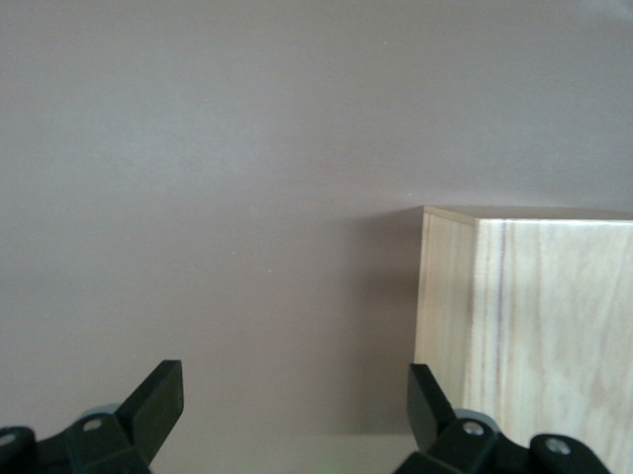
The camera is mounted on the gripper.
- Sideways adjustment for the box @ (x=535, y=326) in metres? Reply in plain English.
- The off-center distance of the box @ (x=535, y=326) from the gripper centerline is 0.257 m to the right.
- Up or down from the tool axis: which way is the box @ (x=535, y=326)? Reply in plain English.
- To aim directly at the box @ (x=535, y=326), the end effector must shift, in its own frame, down.
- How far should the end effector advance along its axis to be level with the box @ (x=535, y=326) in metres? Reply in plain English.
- Along the tool axis, the box @ (x=535, y=326) sits beyond the tool tip by 0.267 m.
